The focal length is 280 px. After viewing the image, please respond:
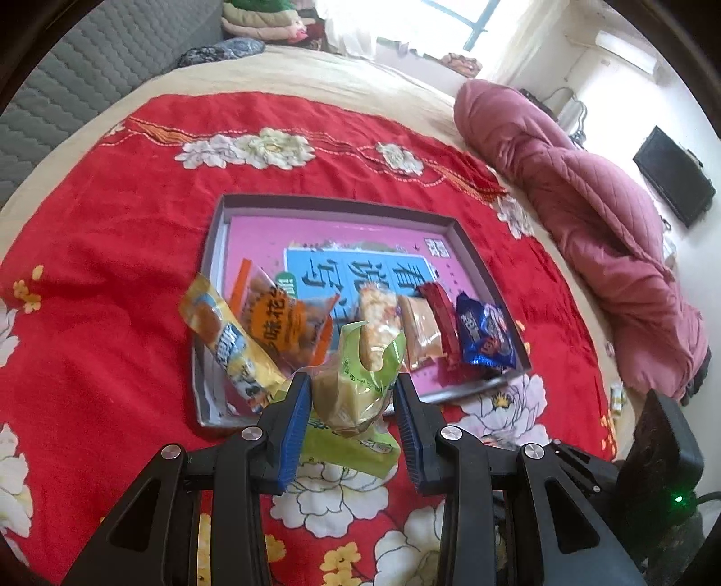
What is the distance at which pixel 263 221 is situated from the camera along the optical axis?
10.98 inches

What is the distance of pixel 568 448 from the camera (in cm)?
15.4

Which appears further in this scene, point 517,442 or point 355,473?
point 517,442

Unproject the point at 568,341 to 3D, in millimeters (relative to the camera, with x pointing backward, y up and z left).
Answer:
(-367, -54, -361)

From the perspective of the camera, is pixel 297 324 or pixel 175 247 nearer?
pixel 297 324

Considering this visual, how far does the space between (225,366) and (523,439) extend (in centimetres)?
28.3

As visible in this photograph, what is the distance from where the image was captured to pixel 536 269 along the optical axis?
43.4cm

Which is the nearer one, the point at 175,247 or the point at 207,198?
the point at 175,247

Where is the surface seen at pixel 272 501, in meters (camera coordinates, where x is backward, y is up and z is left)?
(-0.148, -0.128, 0.055)

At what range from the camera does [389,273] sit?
29.4 centimetres

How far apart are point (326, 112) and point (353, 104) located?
0.603 feet

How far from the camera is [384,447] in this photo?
0.132 metres

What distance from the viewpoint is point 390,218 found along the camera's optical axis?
0.331m

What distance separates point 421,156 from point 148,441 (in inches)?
23.24

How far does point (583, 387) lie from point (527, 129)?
67.0 centimetres

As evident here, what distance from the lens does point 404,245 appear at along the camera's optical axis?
0.330 meters

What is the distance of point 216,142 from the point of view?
0.326 meters
